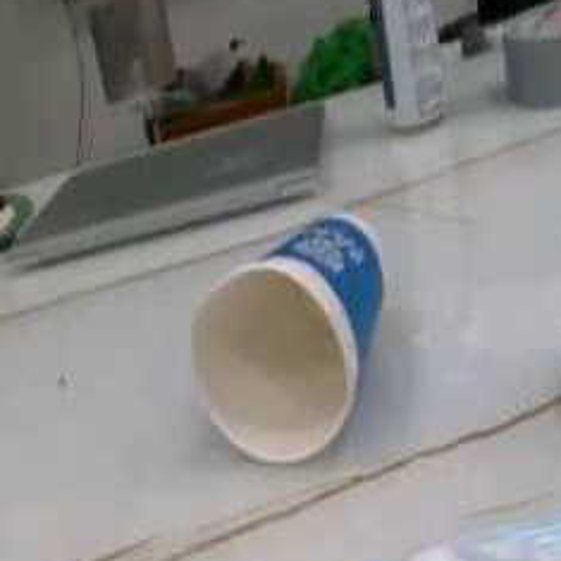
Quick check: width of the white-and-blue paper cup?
87 mm

